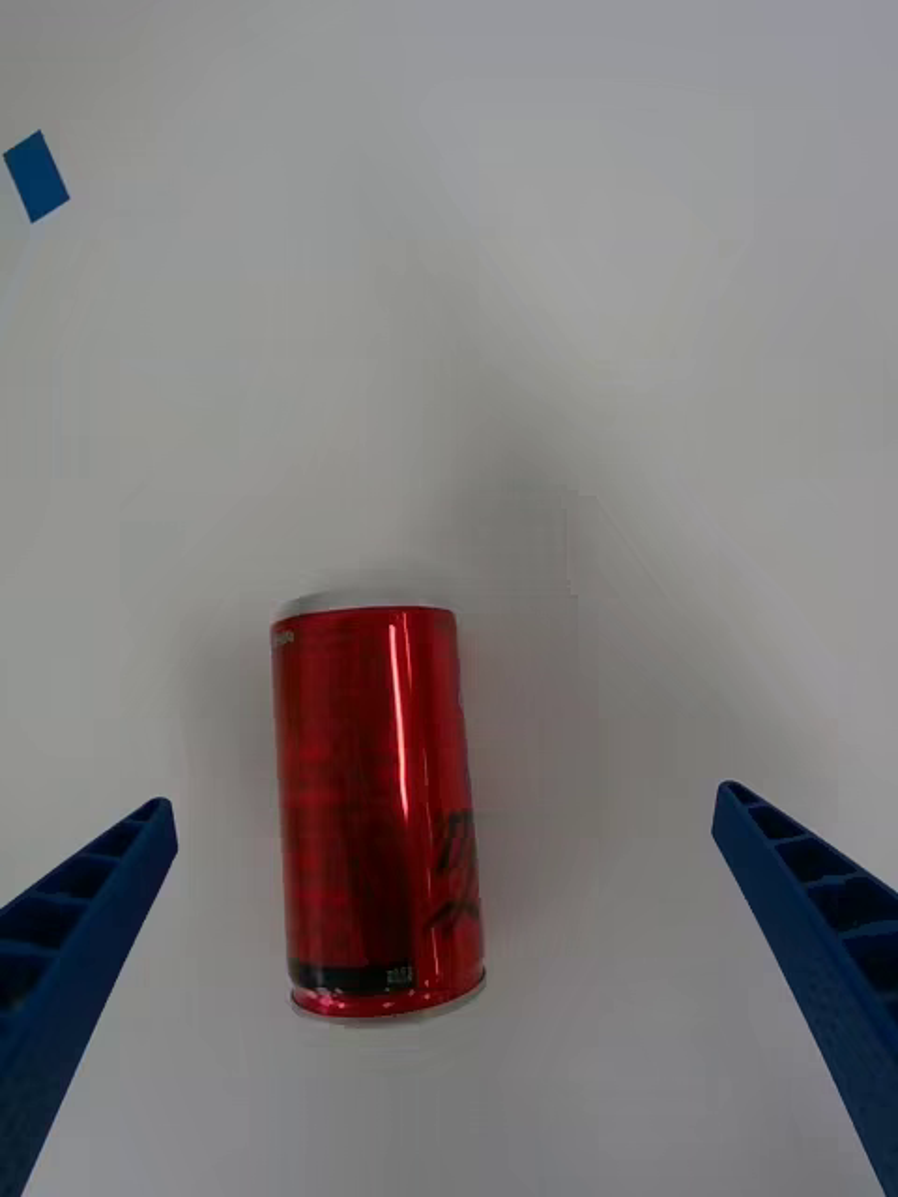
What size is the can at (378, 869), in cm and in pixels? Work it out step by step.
Real span ~ 9.8 cm
Opposite edges: (359, 606), (390, 1017)
Span in the image = sqrt((390 - 359)**2 + (1017 - 606)**2) = 412 px
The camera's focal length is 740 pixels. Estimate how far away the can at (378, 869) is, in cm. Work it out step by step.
Depth = focal length * real span / span in the image = 740 * 9.8 / 412 = 17.6 cm
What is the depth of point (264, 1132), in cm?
22.1
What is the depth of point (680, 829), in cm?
21.1
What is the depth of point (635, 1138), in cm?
20.1
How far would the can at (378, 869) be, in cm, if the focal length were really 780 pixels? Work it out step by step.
Depth = focal length * real span / span in the image = 780 * 9.8 / 412 = 18.6 cm
